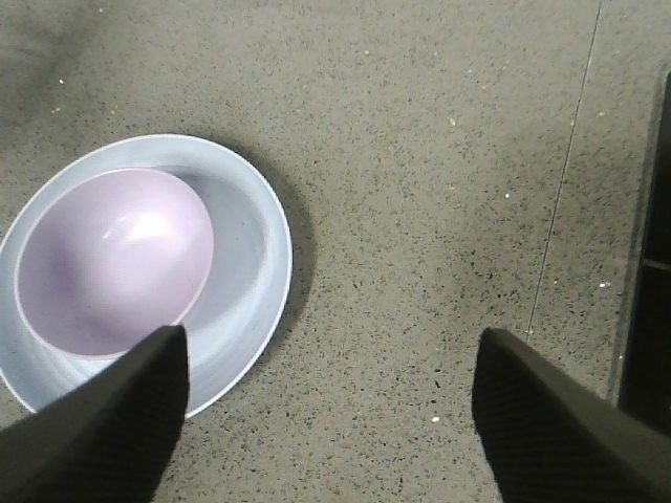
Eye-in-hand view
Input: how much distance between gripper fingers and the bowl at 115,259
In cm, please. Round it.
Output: 32 cm
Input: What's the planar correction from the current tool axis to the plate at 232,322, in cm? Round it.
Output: left: 7 cm, then down: 12 cm
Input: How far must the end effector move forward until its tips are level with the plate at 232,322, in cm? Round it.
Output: 22 cm
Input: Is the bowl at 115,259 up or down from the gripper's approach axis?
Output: down
